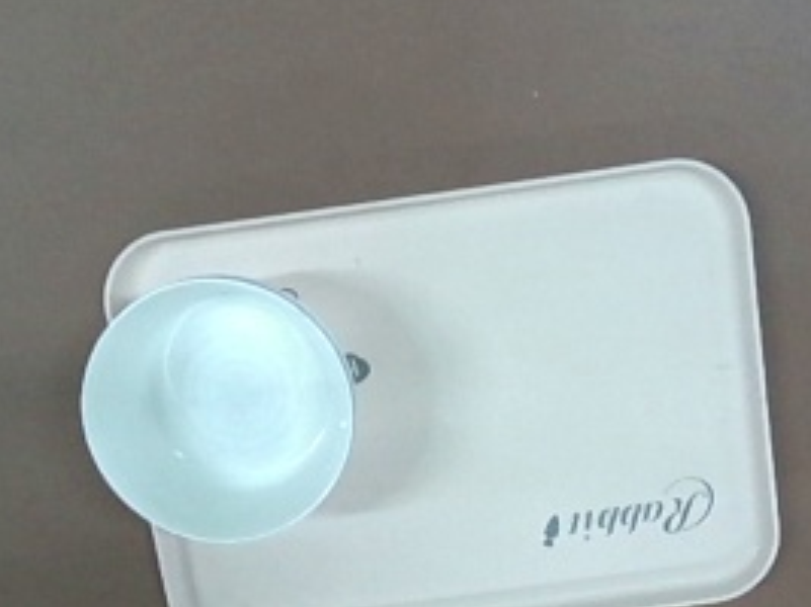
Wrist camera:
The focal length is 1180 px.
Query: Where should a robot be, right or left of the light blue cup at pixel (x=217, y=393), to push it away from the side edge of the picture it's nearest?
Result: left
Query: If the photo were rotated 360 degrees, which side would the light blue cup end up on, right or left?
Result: left
